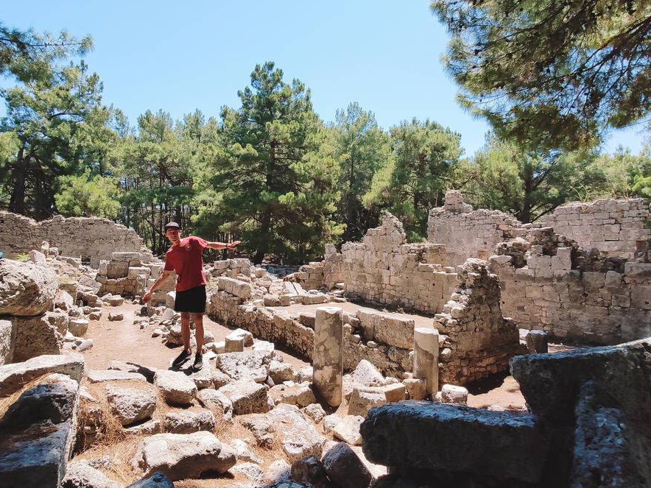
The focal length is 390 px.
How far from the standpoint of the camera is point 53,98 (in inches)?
825

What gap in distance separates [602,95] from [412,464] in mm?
4511

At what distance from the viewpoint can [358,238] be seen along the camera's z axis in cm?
2756

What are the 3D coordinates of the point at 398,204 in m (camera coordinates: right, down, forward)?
(4.15, -2.32, 22.99)

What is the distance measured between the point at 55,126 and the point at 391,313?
70.5 feet

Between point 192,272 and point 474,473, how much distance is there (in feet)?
13.0

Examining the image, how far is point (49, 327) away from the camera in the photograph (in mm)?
3815

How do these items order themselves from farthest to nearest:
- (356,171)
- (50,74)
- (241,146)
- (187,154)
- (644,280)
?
(356,171)
(187,154)
(241,146)
(644,280)
(50,74)

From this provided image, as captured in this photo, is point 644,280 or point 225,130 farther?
point 225,130

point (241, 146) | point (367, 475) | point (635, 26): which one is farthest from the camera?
point (241, 146)

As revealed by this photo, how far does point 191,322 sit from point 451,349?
5173 millimetres

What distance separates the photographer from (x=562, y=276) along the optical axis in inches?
348

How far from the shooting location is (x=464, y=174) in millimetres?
23901

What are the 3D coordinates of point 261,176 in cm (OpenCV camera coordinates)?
(-361, -379, 2129)

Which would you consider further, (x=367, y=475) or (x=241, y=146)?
(x=241, y=146)

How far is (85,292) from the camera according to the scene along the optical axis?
982cm

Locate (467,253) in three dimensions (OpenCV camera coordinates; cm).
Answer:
(555, 35, 1578)

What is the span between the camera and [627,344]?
9.76ft

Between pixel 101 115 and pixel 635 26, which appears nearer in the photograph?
pixel 635 26

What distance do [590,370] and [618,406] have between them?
0.22 m

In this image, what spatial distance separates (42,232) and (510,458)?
19656 millimetres

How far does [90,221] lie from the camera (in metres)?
17.0

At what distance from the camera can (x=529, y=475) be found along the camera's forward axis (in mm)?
2175
